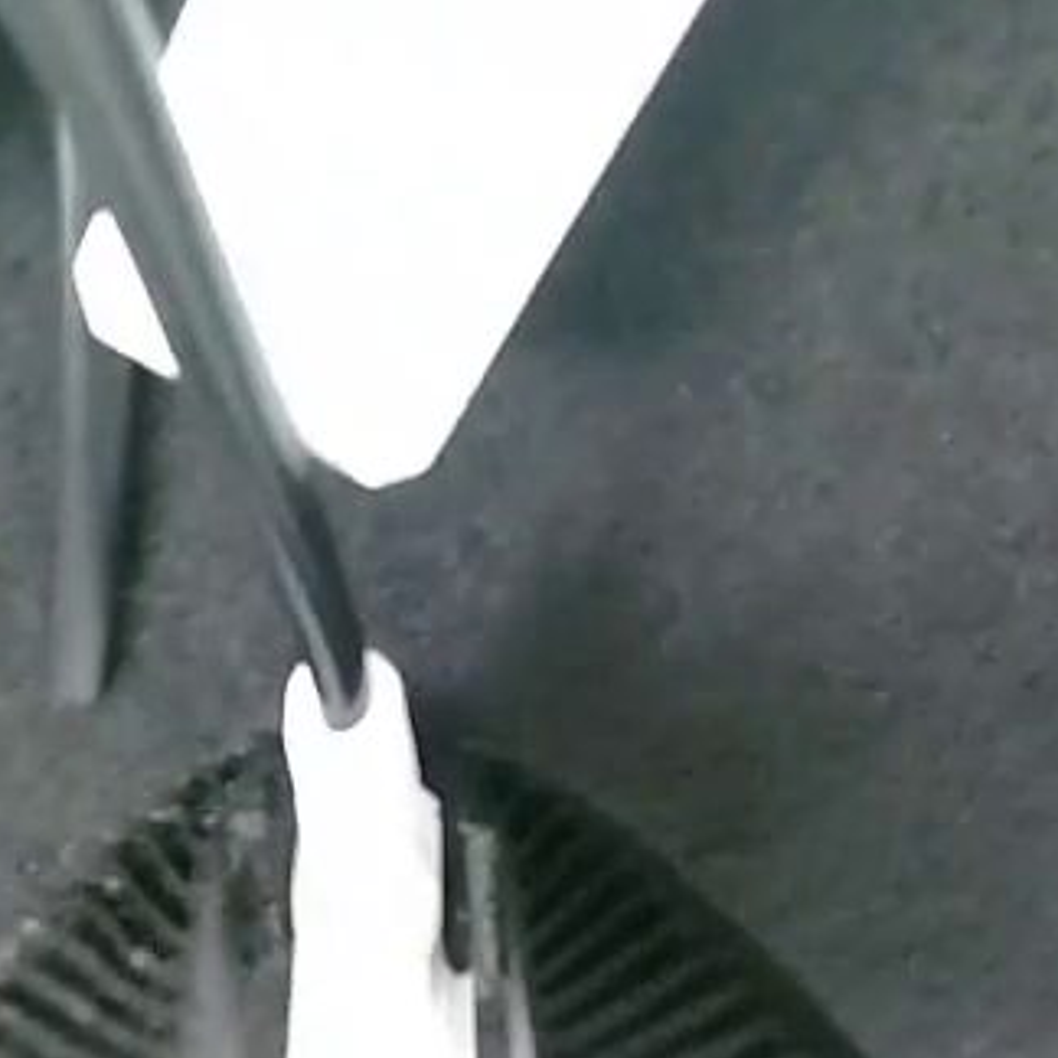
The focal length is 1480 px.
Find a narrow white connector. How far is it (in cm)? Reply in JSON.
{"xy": [377, 1004], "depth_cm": 12.1}
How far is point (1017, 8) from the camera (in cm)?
9.1
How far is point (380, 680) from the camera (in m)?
0.117
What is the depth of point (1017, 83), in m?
0.093
